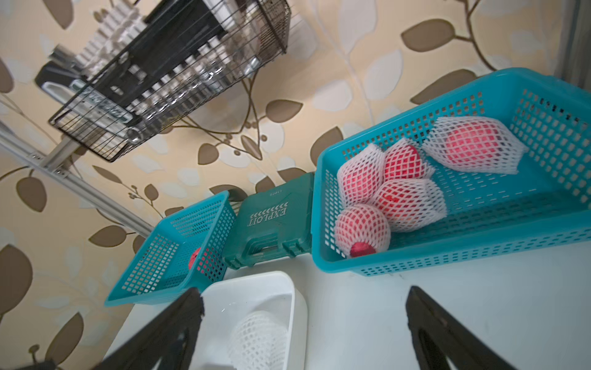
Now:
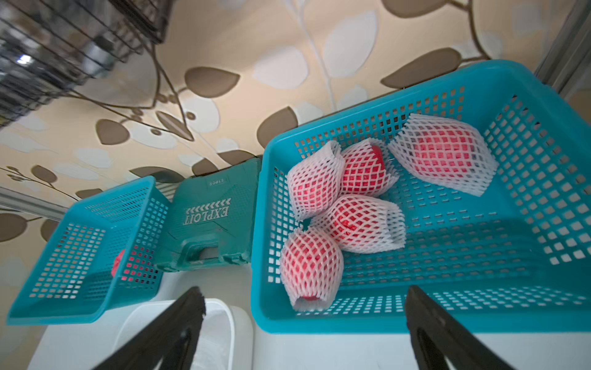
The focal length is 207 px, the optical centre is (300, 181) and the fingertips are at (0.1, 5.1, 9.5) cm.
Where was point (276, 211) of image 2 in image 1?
[329, 199]
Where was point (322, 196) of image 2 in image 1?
[367, 183]
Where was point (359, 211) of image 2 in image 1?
[400, 186]
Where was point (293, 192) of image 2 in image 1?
[342, 182]
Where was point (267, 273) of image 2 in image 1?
[325, 239]
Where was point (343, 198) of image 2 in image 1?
[385, 182]
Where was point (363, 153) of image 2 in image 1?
[400, 148]
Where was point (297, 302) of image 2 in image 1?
[351, 250]
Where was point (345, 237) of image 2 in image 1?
[389, 209]
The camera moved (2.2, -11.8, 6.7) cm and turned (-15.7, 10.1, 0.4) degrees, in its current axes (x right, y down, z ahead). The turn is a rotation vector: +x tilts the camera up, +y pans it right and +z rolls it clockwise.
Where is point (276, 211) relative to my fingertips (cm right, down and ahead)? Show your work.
Same point in image 1: (329, 199)
Lens distortion: small
With the camera's turn undone = (329, 199) rotated by (15.7, -10.1, -0.4) degrees = (292, 142)
Disparity in y = 142 - 211 = -69 px
Pixels from centre = 142 - 181 = -39 px
Depth = (focal length * move down - pixels from centre * move ahead) / disparity = (207 * (-11.8) - (-39) * 6.7) / (-69) = (-2442.6 - (-261.3)) / (-69) = -2181.3 / (-69) = 31.6 cm
Right of the camera ≈ -3.6 cm
Down from the camera ≈ 4.3 cm
Offset = (right, down, depth) - fingertips = (-3.6, 4.3, 31.6) - (0.1, 5.1, 9.5) = (-3.7, -0.8, 22.1) cm
If I closed now, would that point be between the fingertips? no
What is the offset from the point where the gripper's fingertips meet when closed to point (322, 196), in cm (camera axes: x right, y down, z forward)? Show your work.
Same point in image 1: (367, 183)
Lens distortion: small
With the camera's turn undone = (367, 183) rotated by (15.7, -10.1, -0.4) degrees = (330, 126)
Disparity in y = 126 - 196 = -70 px
Pixels from centre = 126 - 181 = -55 px
Depth = (focal length * move down - pixels from centre * move ahead) / disparity = (207 * (-11.8) - (-55) * 6.7) / (-70) = (-2442.6 - (-368.5)) / (-70) = -2074.1 / (-70) = 29.6 cm
Right of the camera ≈ 3.1 cm
Down from the camera ≈ 2.0 cm
Offset = (right, down, depth) - fingertips = (3.1, 2.0, 29.6) - (0.1, 5.1, 9.5) = (3.0, -3.1, 20.1) cm
If I closed now, would that point be between the fingertips? no
